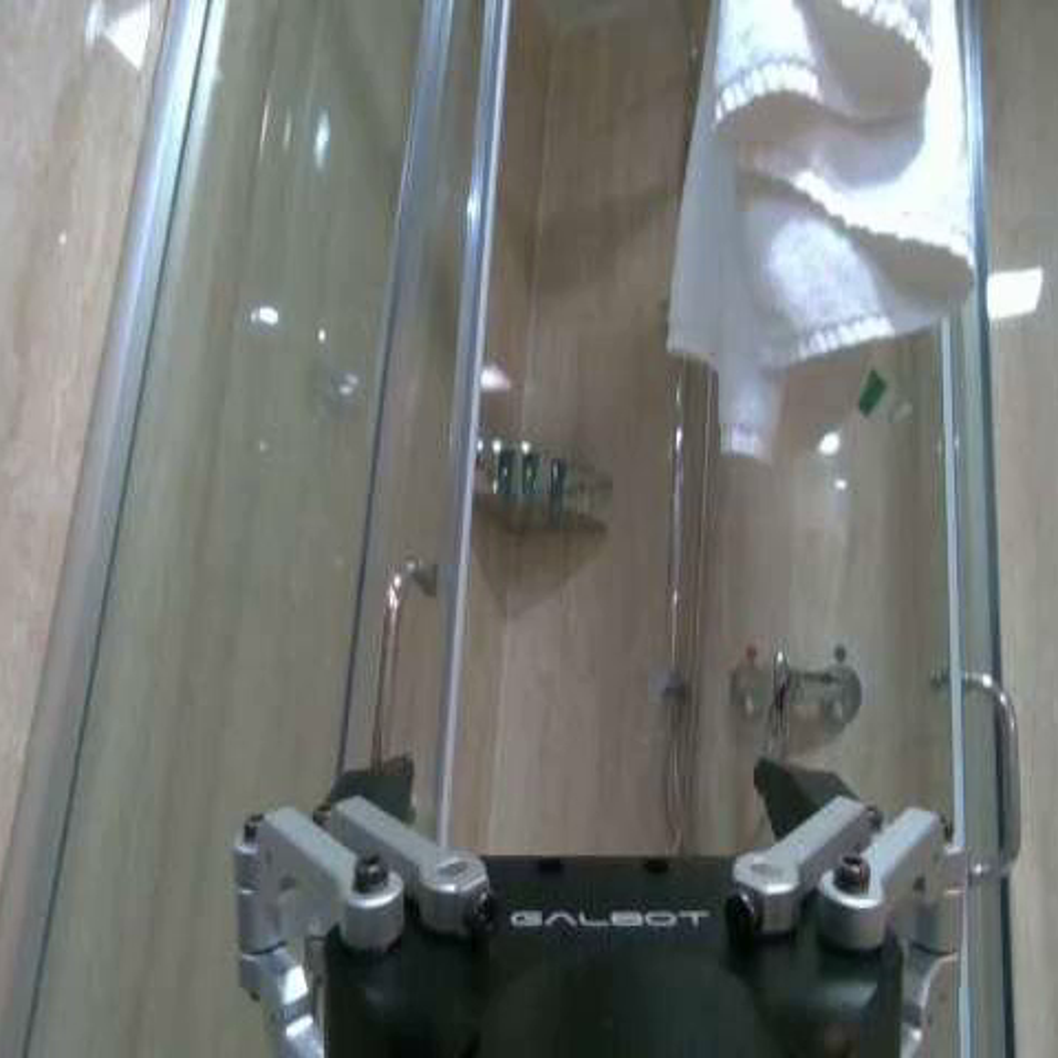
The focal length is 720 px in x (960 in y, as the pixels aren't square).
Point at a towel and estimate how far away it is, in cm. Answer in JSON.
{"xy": [823, 210], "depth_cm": 53.4}
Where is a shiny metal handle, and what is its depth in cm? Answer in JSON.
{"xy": [413, 571], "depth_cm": 57.4}
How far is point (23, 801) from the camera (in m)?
0.69
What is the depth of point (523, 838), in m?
1.37
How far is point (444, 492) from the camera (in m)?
0.59
